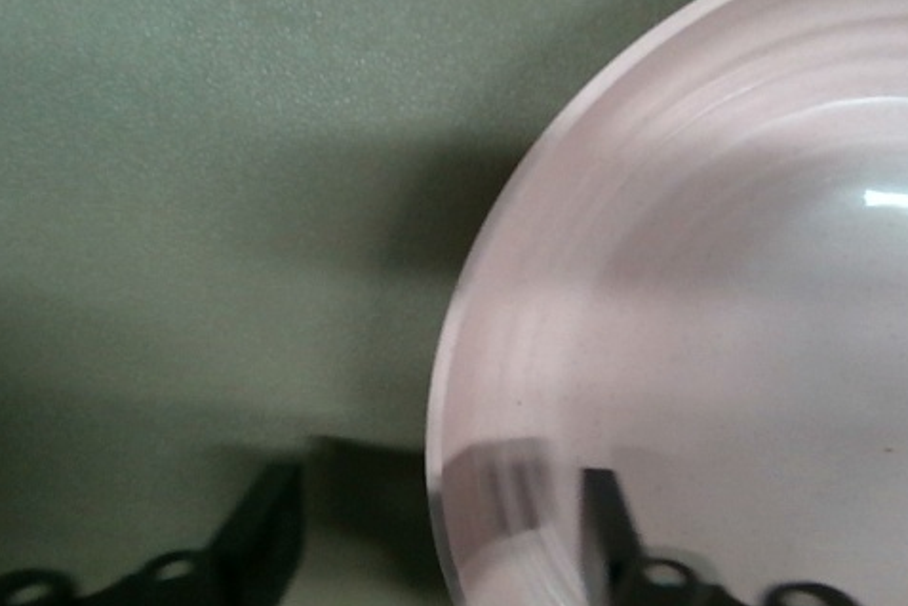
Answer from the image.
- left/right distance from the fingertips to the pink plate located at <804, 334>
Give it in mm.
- right: 81 mm
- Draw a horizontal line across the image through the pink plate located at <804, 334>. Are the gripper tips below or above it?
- below
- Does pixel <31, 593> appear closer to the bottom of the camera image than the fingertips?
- yes
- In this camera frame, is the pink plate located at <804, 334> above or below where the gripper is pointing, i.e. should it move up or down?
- up
